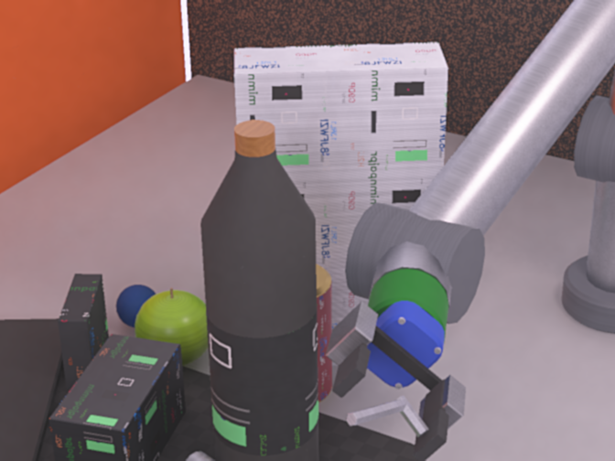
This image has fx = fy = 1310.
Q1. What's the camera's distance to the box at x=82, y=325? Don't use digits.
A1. one hundred seventeen centimetres

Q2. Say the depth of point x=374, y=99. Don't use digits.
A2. one hundred ten centimetres

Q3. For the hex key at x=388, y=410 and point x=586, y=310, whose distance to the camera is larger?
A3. point x=586, y=310

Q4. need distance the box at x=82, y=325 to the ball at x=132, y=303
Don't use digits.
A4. ten centimetres

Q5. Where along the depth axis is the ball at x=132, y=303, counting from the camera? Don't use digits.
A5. one hundred twenty-seven centimetres

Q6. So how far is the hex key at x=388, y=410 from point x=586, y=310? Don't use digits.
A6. forty-seven centimetres

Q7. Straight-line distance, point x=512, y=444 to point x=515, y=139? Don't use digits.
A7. twenty-seven centimetres

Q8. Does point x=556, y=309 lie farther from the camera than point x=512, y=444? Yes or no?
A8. yes

